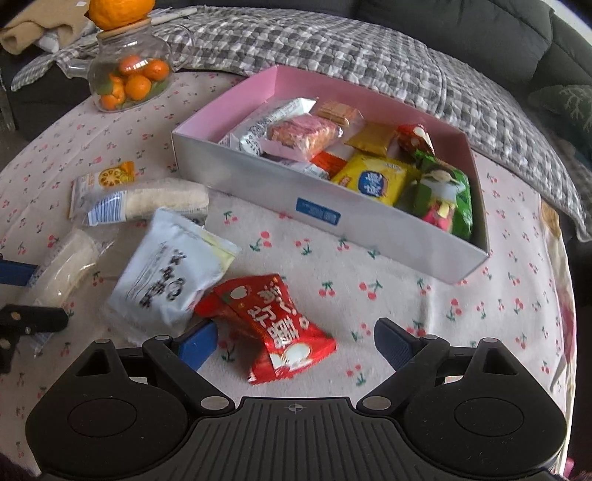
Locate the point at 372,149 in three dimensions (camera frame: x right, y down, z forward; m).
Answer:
(0.069, -0.096, 0.231)

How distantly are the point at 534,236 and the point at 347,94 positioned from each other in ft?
0.946

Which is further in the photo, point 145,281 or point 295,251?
point 295,251

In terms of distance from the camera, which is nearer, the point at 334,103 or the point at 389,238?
the point at 389,238

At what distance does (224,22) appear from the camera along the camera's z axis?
33.1 centimetres

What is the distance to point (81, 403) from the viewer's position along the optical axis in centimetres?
4.4

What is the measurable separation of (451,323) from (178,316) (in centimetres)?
18.1

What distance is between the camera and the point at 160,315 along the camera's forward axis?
133 millimetres

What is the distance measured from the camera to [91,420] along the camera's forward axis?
0.040 m

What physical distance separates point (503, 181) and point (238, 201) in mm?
336

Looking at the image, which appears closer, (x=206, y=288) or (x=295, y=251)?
(x=206, y=288)

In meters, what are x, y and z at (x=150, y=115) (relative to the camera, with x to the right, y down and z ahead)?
(-0.186, -0.179, 0.284)

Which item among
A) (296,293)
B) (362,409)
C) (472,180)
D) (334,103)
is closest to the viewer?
(362,409)

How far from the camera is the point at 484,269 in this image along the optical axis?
0.204m

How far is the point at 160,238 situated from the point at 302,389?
12.0 centimetres

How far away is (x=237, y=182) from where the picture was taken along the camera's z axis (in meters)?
0.196

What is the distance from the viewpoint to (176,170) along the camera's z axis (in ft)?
0.752

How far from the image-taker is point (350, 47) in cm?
30.7

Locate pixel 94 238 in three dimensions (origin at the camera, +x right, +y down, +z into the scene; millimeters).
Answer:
(-163, -14, 180)

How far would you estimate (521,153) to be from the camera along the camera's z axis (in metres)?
0.276

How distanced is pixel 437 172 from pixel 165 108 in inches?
12.74

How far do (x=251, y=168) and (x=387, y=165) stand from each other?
117 mm

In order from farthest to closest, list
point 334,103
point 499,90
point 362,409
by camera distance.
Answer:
point 499,90
point 334,103
point 362,409
